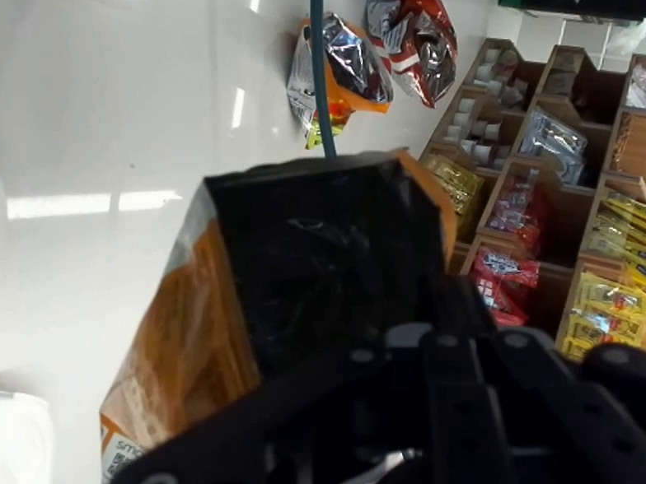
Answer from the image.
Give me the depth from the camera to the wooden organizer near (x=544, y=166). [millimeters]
916

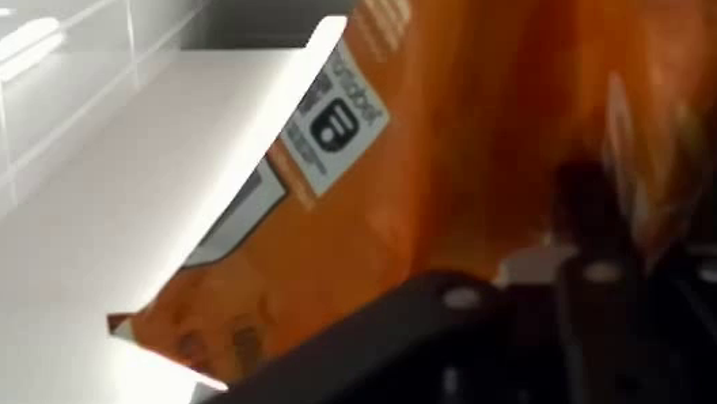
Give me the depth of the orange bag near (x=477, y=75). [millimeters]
147

